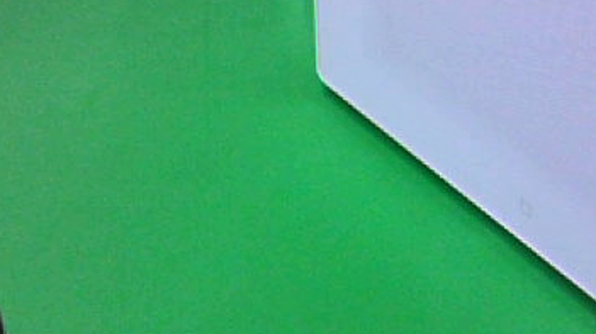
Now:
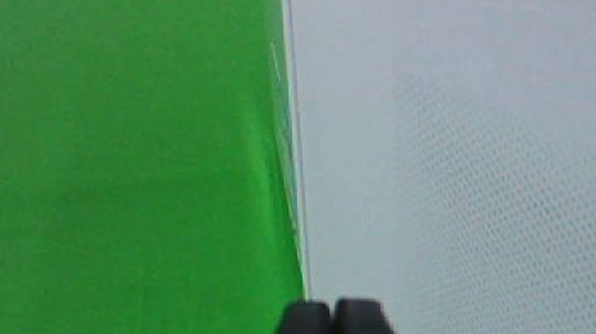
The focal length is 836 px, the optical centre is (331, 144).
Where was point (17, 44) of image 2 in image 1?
out of view
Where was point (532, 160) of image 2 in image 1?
out of view
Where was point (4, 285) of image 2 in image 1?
out of view
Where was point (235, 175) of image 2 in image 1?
out of view
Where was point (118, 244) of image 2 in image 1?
out of view
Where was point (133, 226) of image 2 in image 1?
out of view
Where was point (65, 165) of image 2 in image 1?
out of view
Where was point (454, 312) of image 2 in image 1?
out of view
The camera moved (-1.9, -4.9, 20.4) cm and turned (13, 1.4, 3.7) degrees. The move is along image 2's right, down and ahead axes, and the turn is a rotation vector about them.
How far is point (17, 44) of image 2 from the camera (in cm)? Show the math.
In image 1: out of view, so can't triangulate
Depth by eye ~ 70.1 cm
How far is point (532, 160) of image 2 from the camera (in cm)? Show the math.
In image 1: out of view, so can't triangulate
Depth by eye ~ 19.0 cm
